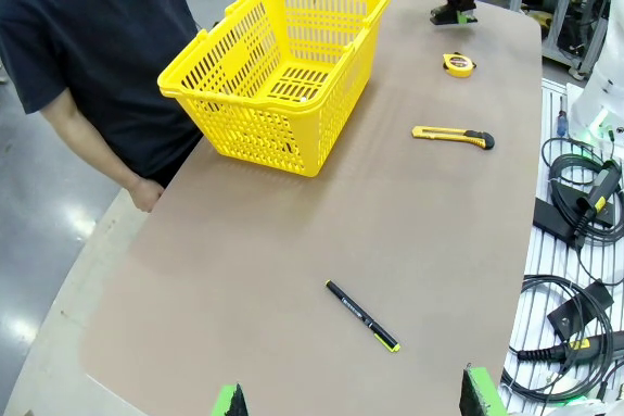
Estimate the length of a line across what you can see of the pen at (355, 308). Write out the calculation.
Actual size ~ 13.2 cm
Edges: (328, 281), (397, 350)
Size in pixels = sqrt((397 - 328)**2 + (350 - 281)**2) = 98 px
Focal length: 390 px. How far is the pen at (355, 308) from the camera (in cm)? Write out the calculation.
Distance = focal length * actual size / size in pixels = 390 * 13.2 / 98 = 52.5 cm
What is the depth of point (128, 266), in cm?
58.1
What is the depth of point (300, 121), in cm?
46.5
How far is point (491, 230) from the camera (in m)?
0.558
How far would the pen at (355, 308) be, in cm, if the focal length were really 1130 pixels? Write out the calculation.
Distance = focal length * actual size / size in pixels = 1130 * 13.2 / 98 = 152.2 cm
